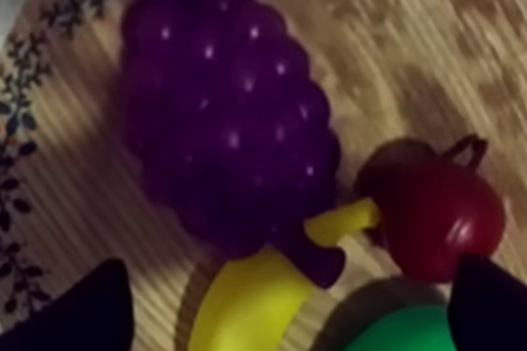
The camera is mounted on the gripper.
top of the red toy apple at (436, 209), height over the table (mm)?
approximately 46 mm
